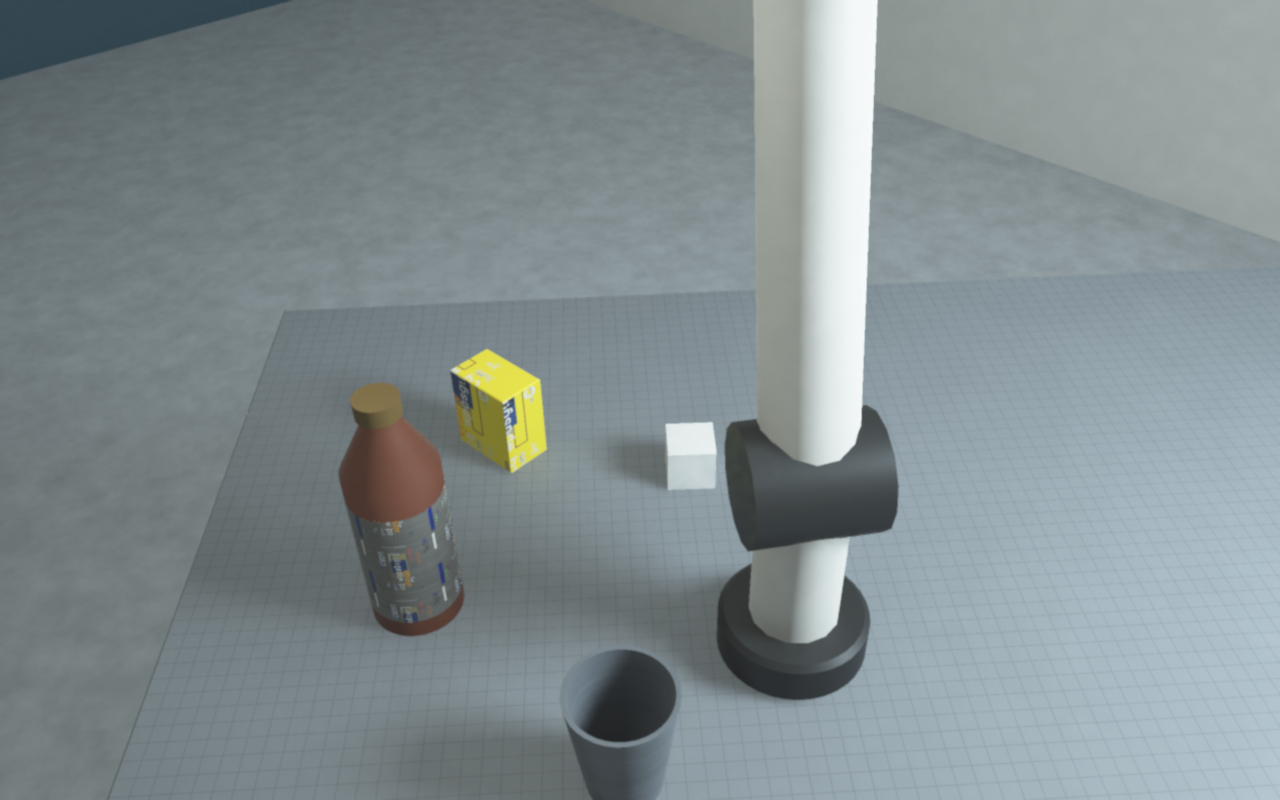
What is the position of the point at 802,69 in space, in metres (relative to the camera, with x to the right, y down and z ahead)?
(0.078, -0.159, 0.521)

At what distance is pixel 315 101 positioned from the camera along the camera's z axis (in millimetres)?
3194

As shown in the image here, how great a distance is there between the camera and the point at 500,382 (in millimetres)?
861

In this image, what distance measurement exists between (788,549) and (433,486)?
228 millimetres

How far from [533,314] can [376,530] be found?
0.416 meters

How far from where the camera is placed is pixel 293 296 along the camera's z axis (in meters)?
2.367

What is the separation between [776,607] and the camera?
689 millimetres

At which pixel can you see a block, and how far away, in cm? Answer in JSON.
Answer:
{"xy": [690, 456], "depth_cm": 84.7}

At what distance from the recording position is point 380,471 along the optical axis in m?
0.673

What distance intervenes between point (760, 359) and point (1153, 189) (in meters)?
2.393

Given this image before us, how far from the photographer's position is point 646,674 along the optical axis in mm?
647

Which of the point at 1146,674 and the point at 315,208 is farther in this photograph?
the point at 315,208

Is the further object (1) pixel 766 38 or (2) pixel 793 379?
(2) pixel 793 379

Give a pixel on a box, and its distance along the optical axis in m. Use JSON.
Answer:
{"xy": [499, 410], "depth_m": 0.851}

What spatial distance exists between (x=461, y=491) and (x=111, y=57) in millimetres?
3275

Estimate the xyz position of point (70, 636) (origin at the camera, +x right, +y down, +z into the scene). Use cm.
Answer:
(-85.8, 35.6, 163.7)

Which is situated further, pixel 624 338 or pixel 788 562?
pixel 624 338

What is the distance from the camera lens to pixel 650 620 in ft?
2.510

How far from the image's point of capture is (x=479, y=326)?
1055 millimetres
